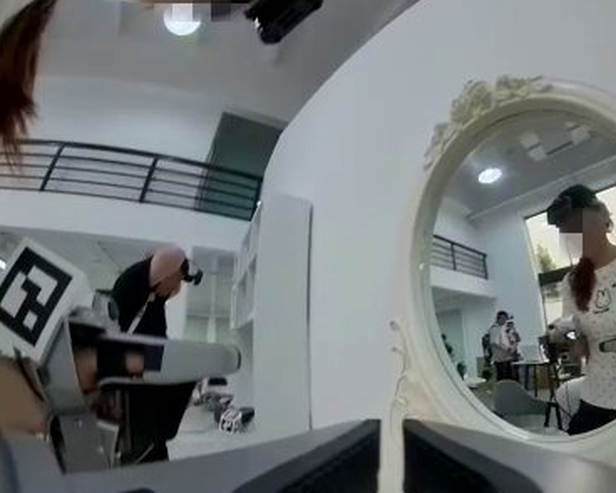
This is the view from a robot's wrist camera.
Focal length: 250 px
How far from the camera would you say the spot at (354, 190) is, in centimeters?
92.8
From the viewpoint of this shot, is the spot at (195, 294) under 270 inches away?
Yes.
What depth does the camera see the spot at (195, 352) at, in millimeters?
178
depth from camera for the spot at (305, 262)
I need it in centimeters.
126.5
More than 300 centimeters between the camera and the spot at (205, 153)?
Yes.
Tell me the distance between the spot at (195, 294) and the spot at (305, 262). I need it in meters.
2.382
